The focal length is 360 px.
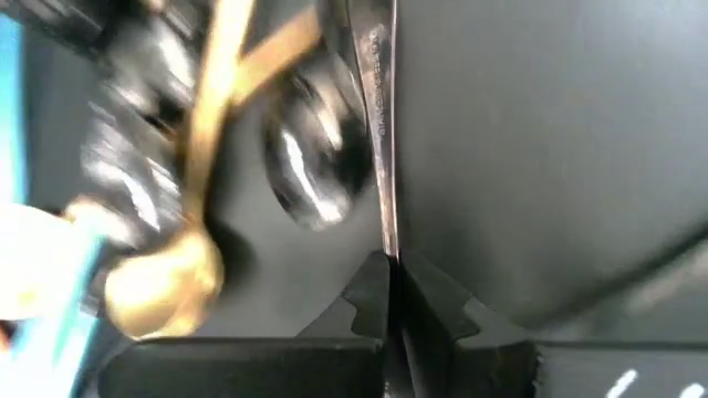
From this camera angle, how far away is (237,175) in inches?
4.68

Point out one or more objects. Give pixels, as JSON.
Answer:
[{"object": "dark spoon", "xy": [382, 133]}]

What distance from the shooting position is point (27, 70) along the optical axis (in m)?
0.14

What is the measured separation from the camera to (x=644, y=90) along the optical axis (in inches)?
3.97

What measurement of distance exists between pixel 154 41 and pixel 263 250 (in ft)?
0.25

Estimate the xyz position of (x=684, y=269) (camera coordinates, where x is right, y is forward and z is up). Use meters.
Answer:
(0.091, 0.099, -0.019)

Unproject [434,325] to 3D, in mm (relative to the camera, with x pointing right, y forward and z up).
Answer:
(14, 66, -23)

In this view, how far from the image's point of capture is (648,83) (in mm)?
101

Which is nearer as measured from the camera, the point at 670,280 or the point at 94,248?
the point at 670,280

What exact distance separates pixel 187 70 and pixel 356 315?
0.10 meters

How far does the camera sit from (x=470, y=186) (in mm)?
109

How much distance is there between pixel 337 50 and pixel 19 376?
15.8 centimetres

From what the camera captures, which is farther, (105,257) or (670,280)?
(105,257)

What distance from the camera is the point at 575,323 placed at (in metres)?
0.10

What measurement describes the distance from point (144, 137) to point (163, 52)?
0.03 metres

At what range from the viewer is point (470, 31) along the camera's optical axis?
109 millimetres

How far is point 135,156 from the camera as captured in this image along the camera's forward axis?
115 millimetres
